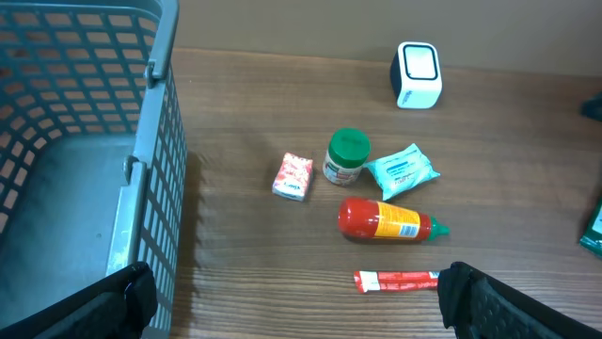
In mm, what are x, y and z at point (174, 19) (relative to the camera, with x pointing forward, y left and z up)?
(313, 132, 156)

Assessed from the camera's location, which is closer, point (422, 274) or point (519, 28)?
point (422, 274)

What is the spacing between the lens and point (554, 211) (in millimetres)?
563

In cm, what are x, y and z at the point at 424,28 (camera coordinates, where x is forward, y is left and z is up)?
(68.0, -27.7, 31.7)

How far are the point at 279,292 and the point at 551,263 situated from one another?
45.7 centimetres

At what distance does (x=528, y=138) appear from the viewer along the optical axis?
0.656 meters

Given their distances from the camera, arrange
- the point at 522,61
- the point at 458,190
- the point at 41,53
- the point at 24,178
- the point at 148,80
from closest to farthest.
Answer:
1. the point at 148,80
2. the point at 41,53
3. the point at 24,178
4. the point at 458,190
5. the point at 522,61

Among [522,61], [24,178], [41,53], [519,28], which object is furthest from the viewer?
[522,61]

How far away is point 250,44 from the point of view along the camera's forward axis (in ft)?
2.322

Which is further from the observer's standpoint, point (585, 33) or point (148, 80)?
point (585, 33)

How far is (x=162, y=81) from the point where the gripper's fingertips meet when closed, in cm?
23.8

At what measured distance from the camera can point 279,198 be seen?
523 millimetres

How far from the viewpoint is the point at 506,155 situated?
62.5cm

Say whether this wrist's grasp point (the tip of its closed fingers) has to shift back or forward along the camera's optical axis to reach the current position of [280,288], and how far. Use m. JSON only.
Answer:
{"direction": "forward", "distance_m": 0.349}

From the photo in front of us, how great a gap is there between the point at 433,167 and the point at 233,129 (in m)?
0.394

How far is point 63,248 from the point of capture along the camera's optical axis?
43.3cm

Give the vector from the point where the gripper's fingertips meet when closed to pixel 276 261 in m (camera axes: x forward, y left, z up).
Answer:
(0.370, 0.038, -0.105)

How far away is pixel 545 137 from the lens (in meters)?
0.663

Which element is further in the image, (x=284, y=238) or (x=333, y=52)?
(x=333, y=52)

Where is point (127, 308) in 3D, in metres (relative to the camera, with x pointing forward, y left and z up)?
(0.083, 0.048, -0.038)

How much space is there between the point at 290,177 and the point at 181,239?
0.197 metres

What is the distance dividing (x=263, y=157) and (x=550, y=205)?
1.794 feet

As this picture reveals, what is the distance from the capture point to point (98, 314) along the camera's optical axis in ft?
0.233

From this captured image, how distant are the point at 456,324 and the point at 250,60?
703 millimetres

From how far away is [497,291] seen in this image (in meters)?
0.073

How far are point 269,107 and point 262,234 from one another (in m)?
0.273

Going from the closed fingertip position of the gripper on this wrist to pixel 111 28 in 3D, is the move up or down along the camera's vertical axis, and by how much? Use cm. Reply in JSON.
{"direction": "up", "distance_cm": 21.0}
